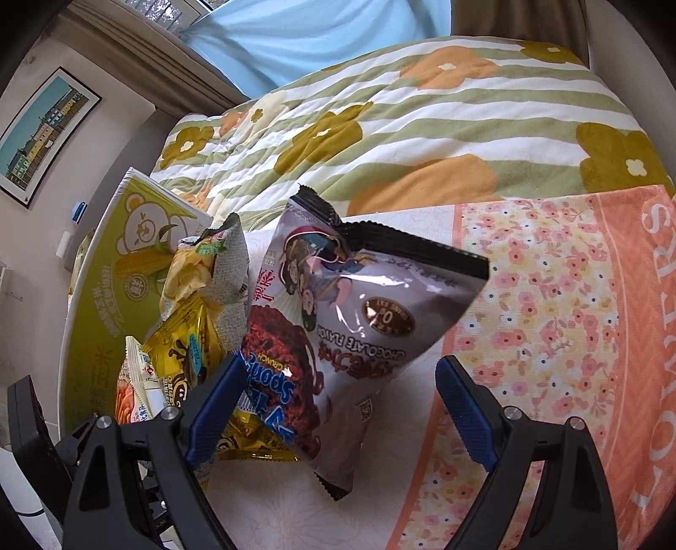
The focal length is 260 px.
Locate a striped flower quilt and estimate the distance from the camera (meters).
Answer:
(422,105), 0.454 meters

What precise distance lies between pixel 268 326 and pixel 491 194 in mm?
378

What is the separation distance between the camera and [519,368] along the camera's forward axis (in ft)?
0.331

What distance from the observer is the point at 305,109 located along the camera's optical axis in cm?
71.2

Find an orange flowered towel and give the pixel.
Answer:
(570, 296)

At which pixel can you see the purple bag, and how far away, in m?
[359, 317], 0.072 m

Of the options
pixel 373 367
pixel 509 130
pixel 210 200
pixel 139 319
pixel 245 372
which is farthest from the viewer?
pixel 210 200

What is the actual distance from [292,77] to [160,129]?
0.839 metres

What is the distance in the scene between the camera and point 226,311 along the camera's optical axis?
0.564 ft

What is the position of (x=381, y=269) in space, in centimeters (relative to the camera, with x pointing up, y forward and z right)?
(0.5, 7.6, 1.3)

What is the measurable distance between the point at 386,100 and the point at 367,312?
0.667 metres

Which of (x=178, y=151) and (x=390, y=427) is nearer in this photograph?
(x=390, y=427)

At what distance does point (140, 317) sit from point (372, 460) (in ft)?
0.780

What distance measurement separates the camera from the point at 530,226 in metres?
0.121

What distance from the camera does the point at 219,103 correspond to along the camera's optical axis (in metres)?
1.094

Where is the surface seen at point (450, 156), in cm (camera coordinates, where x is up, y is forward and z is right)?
(22.7, 37.7, 19.5)

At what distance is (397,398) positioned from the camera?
12.7cm

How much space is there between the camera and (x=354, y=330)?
0.073 meters

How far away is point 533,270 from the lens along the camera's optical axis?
0.369 feet

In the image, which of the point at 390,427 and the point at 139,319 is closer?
the point at 390,427

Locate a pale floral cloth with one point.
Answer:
[270,508]
